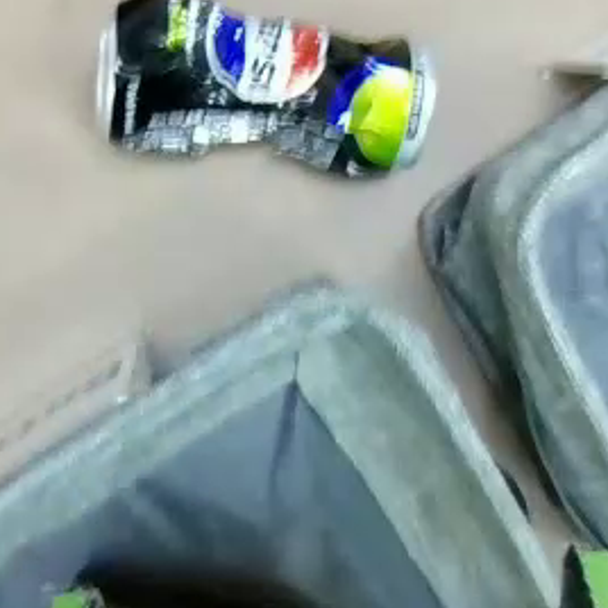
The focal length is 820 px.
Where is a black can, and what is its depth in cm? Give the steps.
Location: (264, 82)
Edges: (99, 65), (433, 105)
Apparent size = sqrt((433 - 99)**2 + (105 - 65)**2) = 336 px
True size ~ 12.9 cm
Depth = focal length * true size / apparent size = 820 * 12.9 / 336 = 31.5 cm
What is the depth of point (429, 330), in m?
0.353
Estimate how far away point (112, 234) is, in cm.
35.9
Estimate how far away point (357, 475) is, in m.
0.355
